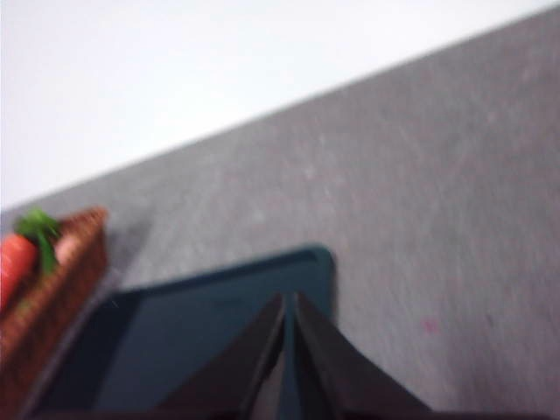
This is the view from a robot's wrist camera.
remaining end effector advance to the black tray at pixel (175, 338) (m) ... 0.172
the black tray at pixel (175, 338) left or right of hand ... left
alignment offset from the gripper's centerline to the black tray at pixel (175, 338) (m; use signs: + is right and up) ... -0.096, -0.154
